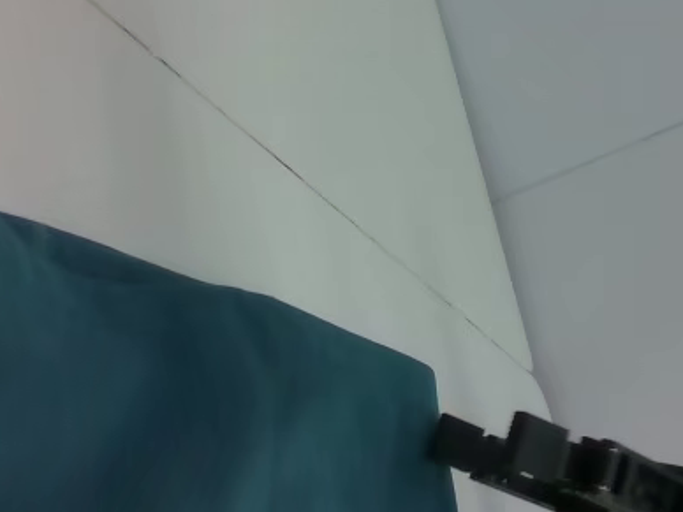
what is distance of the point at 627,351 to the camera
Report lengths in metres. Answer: 0.952 metres
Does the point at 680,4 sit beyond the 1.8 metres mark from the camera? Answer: No
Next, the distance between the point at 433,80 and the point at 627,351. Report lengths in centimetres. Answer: 31.1 centimetres
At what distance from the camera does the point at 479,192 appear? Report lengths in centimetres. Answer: 103.0 centimetres
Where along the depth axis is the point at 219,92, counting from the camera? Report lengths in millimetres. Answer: 542 millimetres
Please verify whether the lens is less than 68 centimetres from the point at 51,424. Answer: Yes
